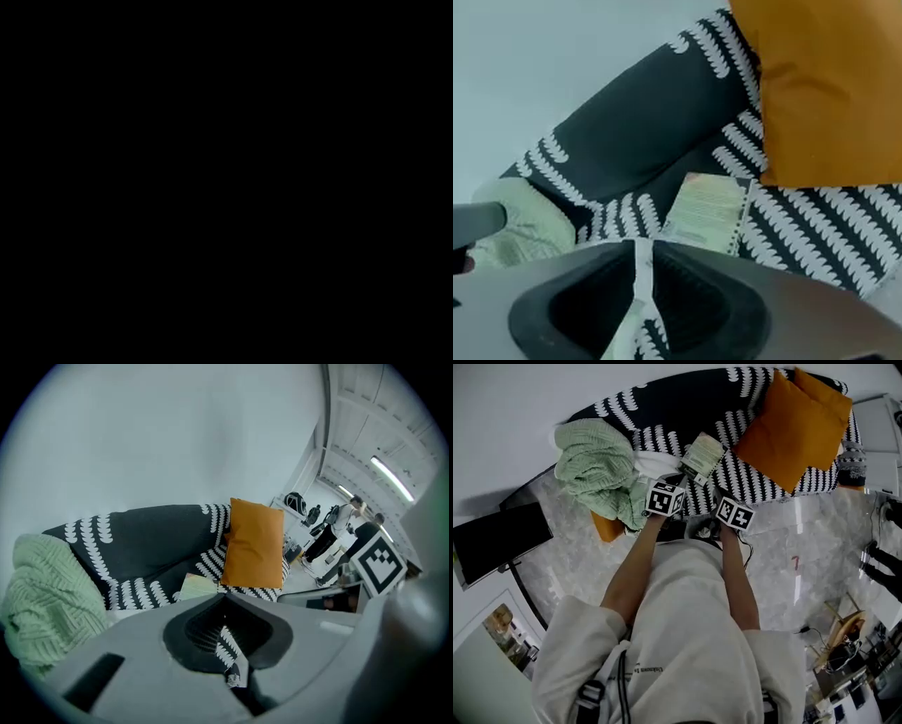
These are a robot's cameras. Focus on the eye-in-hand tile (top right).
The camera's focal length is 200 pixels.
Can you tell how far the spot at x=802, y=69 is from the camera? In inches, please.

12.1 in

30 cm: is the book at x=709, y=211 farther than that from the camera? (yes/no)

yes

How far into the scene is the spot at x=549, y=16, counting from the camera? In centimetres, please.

32.7 cm

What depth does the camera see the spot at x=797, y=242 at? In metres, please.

0.393 m

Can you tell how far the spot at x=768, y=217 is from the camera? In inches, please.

17.3 in

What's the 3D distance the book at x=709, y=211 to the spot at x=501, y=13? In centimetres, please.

70.2 cm

